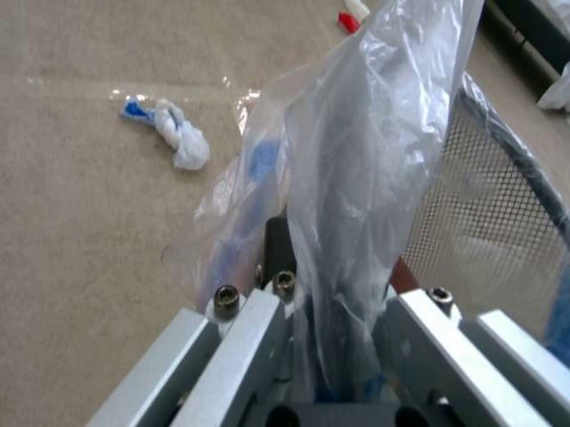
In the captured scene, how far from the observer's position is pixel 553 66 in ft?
7.213

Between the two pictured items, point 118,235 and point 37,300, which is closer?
point 37,300

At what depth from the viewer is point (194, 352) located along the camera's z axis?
74mm

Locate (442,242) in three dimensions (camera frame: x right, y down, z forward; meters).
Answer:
(0.110, 0.016, 0.202)

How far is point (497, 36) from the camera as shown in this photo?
8.548ft

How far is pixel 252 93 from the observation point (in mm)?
825

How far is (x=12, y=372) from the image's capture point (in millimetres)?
369

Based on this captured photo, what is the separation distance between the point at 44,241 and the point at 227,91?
0.493 m

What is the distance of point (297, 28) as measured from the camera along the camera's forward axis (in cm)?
111.9

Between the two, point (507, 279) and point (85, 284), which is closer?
point (507, 279)

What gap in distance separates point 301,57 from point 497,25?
2554 millimetres

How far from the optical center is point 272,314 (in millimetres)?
81

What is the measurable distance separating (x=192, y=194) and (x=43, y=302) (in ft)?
0.899

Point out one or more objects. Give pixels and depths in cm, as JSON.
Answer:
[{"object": "knotted white-and-blue scrap", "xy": [172, 130], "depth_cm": 60.6}]

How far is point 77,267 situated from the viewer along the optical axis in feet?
1.484

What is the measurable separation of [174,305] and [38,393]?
0.608 feet

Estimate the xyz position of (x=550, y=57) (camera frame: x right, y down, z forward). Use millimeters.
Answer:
(2034, -892, 2207)

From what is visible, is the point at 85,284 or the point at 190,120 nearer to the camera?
the point at 85,284
